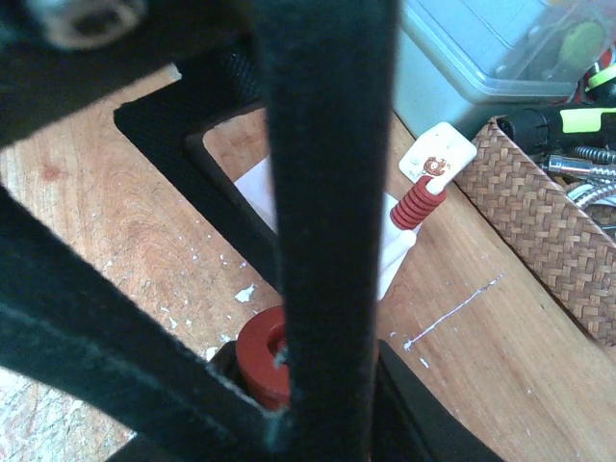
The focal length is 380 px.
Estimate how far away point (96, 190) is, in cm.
28.7
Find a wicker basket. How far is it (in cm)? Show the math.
Position in the image: (568, 250)
Edge pixels: (523, 260), (578, 208)
Apparent size = √((578 − 523)² + (260 − 208)²) = 76 px
Actual size ≈ 7.7 cm
Distance from the camera = focal length × actual size ÷ apparent size = 380 × 7.7 ÷ 76 = 38.5 cm
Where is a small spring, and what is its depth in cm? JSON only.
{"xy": [598, 154], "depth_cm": 40.3}
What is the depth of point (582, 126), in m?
0.405
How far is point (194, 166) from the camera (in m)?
0.101
